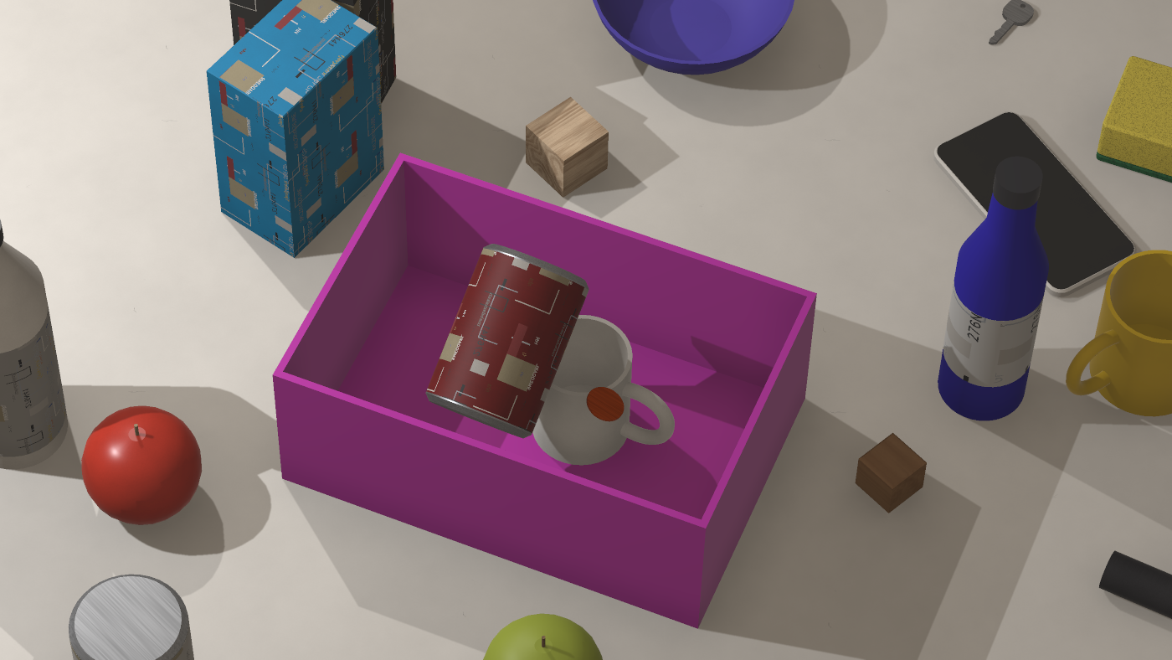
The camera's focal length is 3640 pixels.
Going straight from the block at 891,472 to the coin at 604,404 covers 0.20 m.
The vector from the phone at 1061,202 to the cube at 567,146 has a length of 0.35 m.
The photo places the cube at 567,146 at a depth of 2.56 m.
